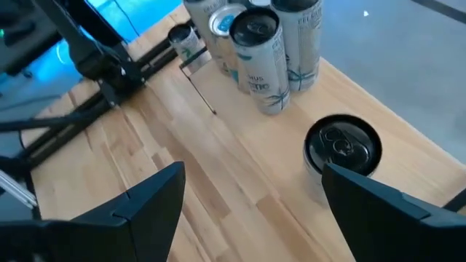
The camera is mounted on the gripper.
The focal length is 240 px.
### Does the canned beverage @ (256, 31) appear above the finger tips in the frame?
Yes

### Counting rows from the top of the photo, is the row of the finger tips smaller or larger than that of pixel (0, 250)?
Smaller

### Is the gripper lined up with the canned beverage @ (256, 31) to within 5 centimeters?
No

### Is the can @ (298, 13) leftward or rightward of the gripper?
Right

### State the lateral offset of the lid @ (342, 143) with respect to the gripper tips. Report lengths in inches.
2.7 inches to the right

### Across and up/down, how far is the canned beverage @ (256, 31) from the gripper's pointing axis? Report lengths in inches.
0.3 inches to the right, 2.6 inches up

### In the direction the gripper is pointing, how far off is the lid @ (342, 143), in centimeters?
About 6.6 centimeters

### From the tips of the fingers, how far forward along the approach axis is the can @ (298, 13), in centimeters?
About 17.2 centimeters

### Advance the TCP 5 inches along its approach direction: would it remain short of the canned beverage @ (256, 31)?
Yes

